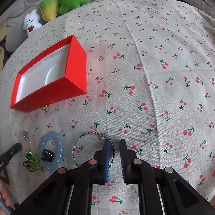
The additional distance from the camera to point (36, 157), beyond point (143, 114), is 2.9 centimeters.
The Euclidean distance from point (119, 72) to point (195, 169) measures 18.4 centimeters.
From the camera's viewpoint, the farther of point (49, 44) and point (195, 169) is point (49, 44).
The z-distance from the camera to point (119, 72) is 15.1 centimeters.
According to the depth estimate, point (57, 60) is 15.2 centimeters from the camera.
